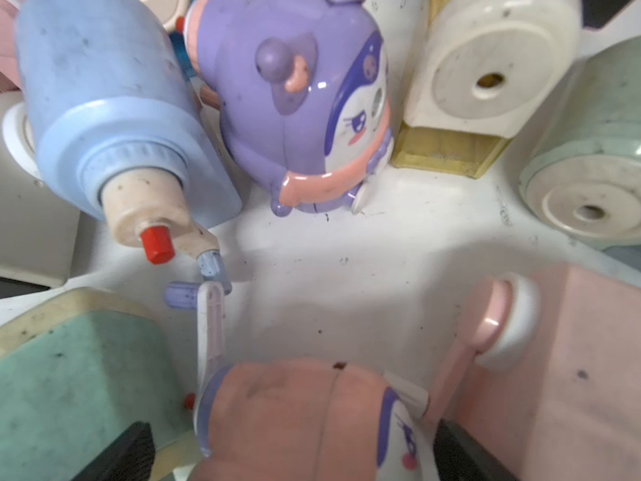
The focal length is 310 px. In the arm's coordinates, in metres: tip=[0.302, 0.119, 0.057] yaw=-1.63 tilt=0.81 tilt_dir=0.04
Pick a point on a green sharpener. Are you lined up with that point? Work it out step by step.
Green sharpener: pixel (18, 409)
Where the gripper would land if it went straight down: (296, 439)
Gap right in the image ≈ -0.089 m
Gap up in the image ≈ 0.007 m
Image right, in the arm's axes = (cos(yaw), sin(yaw)) = (cos(-1.63), sin(-1.63)) = (-0.059, -0.998)
Image up, in the arm's axes = (-sin(yaw), cos(yaw)) = (0.998, -0.059)
Move = gap right × image right + gap up × image up = -0.089 × (-0.059, -0.998) + 0.007 × (0.998, -0.059) = (0.012, 0.088) m
New position = tip + move = (0.302, 0.119) + (0.012, 0.088) = (0.314, 0.207) m
Distance to move = √(0.012² + 0.088²) = 0.089 m
Lined up (within 0.02 m)? 0.089 ≥ 0.02, so no
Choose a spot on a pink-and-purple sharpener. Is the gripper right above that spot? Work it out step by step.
Pink-and-purple sharpener: pixel (285, 419)
Where the gripper would land if it went straight down: (296, 439)
Gap right in the image ≈ -0.002 m
Gap up in the image ≈ 0.006 m
Image right, in the arm's axes = (cos(yaw), sin(yaw)) = (cos(-1.63), sin(-1.63)) = (-0.059, -0.998)
Image up, in the arm's axes = (-sin(yaw), cos(yaw)) = (0.998, -0.059)
Move = gap right × image right + gap up × image up = -0.002 × (-0.059, -0.998) + 0.006 × (0.998, -0.059) = (0.006, 0.002) m
New position = tip + move = (0.302, 0.119) + (0.006, 0.002) = (0.308, 0.121) m
Distance to move = √(0.006² + 0.002²) = 0.006 m
Lined up (within 0.02 m)? 0.006 < 0.02, so yes
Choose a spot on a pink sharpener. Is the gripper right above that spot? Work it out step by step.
Pink sharpener: pixel (601, 395)
Where the gripper would land if it went straight down: (296, 439)
Gap right in the image ≈ 0.083 m
Gap up in the image ≈ 0.013 m
Image right, in the arm's axes = (cos(yaw), sin(yaw)) = (cos(-1.63), sin(-1.63)) = (-0.059, -0.998)
Image up, in the arm's axes = (-sin(yaw), cos(yaw)) = (0.998, -0.059)
Move = gap right × image right + gap up × image up = 0.083 × (-0.059, -0.998) + 0.013 × (0.998, -0.059) = (0.008, -0.084) m
New position = tip + move = (0.302, 0.119) + (0.008, -0.084) = (0.310, 0.035) m
Distance to move = √(0.008² + (-0.084)²) = 0.084 m
Lined up (within 0.02 m)? 0.084 ≥ 0.02, so no
